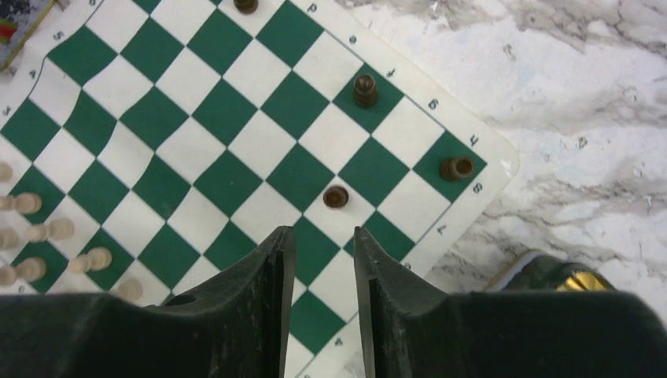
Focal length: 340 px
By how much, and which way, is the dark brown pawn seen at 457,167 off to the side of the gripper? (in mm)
right by 82
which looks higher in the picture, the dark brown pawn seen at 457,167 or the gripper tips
the dark brown pawn seen at 457,167
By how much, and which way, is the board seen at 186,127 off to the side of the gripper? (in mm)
left by 104
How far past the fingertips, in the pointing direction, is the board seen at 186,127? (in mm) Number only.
116
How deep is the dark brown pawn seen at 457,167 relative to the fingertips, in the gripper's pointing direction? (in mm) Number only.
67
